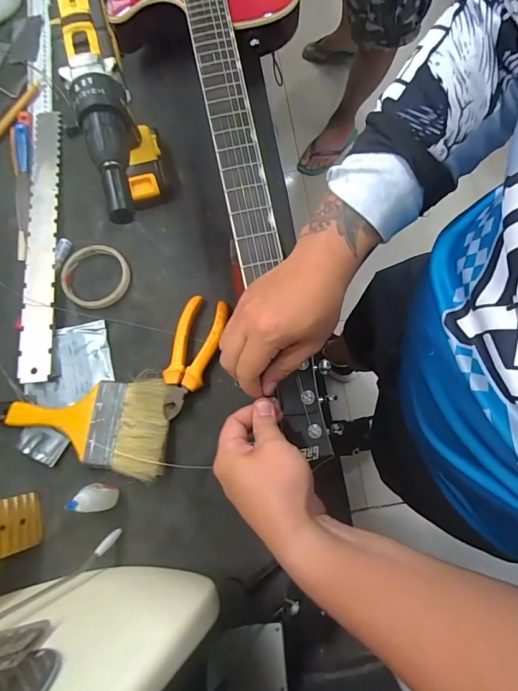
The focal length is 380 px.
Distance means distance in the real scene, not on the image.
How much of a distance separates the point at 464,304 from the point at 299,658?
0.379m

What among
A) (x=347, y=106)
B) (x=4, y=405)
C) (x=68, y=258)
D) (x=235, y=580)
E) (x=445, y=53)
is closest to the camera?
(x=445, y=53)

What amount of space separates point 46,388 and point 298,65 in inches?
65.00

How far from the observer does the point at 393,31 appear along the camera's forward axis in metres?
0.945

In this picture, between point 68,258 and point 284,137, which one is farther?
point 284,137

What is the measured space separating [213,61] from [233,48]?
3.0 cm

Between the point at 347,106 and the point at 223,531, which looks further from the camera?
the point at 347,106

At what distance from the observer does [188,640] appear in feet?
0.868

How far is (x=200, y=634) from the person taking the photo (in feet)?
0.906

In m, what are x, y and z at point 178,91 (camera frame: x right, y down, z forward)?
(-0.116, -0.367, 0.552)

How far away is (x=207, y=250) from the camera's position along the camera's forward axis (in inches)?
20.34

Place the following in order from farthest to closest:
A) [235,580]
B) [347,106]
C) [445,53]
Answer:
[347,106], [235,580], [445,53]

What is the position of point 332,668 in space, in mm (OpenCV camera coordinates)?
(73, 320, 379)

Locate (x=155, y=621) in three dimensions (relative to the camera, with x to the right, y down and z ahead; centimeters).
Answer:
(-7.7, 20.5, 28.3)

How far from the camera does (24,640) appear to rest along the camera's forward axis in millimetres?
285

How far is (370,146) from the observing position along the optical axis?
0.289 metres

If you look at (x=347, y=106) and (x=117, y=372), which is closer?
(x=117, y=372)

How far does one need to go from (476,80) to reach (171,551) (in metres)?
0.493

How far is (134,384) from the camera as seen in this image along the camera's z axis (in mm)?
455

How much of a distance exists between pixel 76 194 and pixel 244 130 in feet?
0.854

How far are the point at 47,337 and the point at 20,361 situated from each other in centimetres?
4.1

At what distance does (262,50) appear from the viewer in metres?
0.526

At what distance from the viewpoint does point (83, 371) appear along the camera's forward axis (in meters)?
0.474
